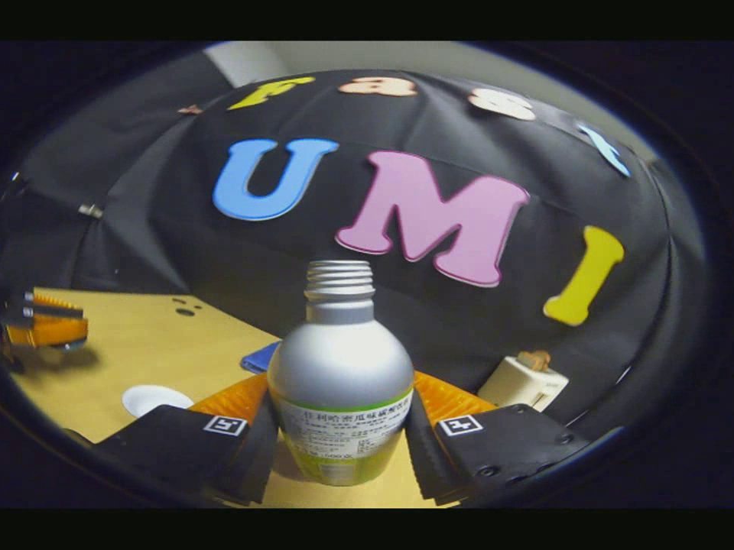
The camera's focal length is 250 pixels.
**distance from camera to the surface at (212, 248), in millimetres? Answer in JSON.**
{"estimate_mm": 503}

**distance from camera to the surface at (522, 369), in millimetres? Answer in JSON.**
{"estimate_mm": 438}

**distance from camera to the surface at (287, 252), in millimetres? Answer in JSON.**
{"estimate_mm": 550}

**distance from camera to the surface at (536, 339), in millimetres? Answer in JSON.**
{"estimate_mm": 459}

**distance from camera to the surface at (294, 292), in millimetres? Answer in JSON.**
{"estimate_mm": 587}

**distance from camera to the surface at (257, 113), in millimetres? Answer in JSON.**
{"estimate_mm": 472}

